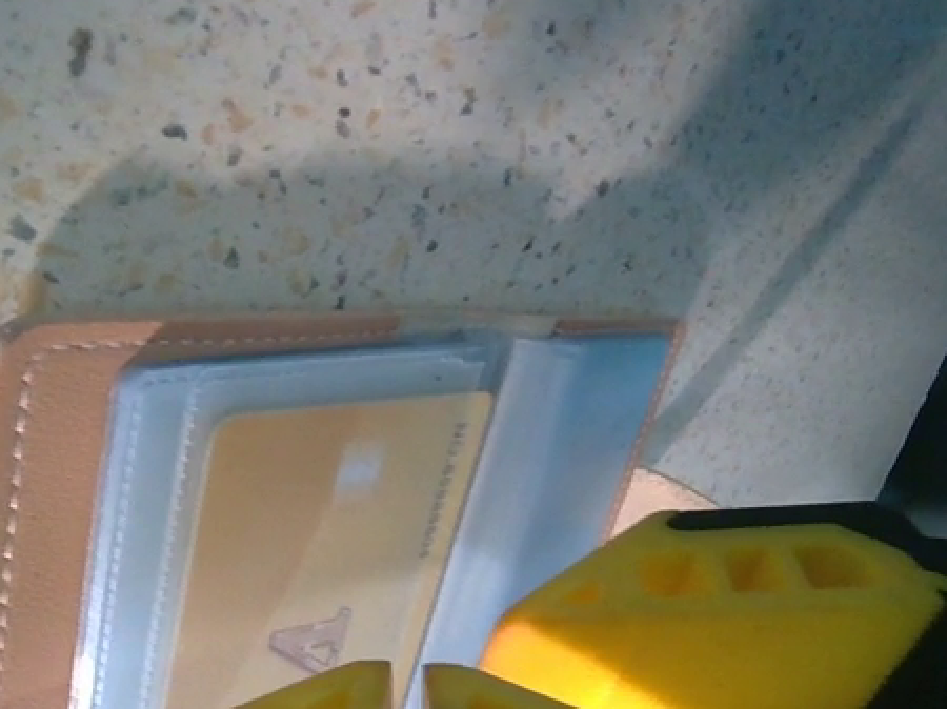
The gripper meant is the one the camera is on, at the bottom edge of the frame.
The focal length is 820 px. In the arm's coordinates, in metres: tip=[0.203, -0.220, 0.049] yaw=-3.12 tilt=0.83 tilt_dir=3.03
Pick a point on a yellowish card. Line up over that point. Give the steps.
Yellowish card: at (333, 501)
Spot straight below the gripper: (244, 577)
Gap right in the image ≈ 0.016 m
Gap up in the image ≈ 0.004 m
Image right, in the arm's axes = (cos(yaw), sin(yaw)) = (cos(-3.12), sin(-3.12)) = (-1.000, -0.022)
Image up, in the arm's axes = (-sin(yaw), cos(yaw)) = (0.022, -1.000)
Move = gap right × image right + gap up × image up = 0.016 × (-1.000, -0.022) + 0.004 × (0.022, -1.000) = (-0.016, -0.004) m
Target = tip + move = (0.203, -0.220) + (-0.016, -0.004) = (0.187, -0.224) m
Length of the move = √((-0.016)² + (-0.004)²) = 0.016 m
Lined up before the move (within 0.02 m)? 0.016 < 0.02, so yes
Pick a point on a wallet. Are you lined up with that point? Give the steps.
Wallet: at (230, 505)
Spot straight below the gripper: (244, 577)
Gap right in the image ≈ 0.000 m
Gap up in the image ≈ 0.012 m
Image right, in the arm's axes = (cos(yaw), sin(yaw)) = (cos(-3.12), sin(-3.12)) = (-1.000, -0.022)
Image up, in the arm's axes = (-sin(yaw), cos(yaw)) = (0.022, -1.000)
Move = gap right × image right + gap up × image up = 0.000 × (-1.000, -0.022) + 0.012 × (0.022, -1.000) = (0.000, -0.012) m
Target = tip + move = (0.203, -0.220) + (0.000, -0.012) = (0.203, -0.232) m
Length of the move = √(0.000² + (-0.012)²) = 0.012 m
Lined up (within 0.02 m)? 0.012 < 0.02, so yes
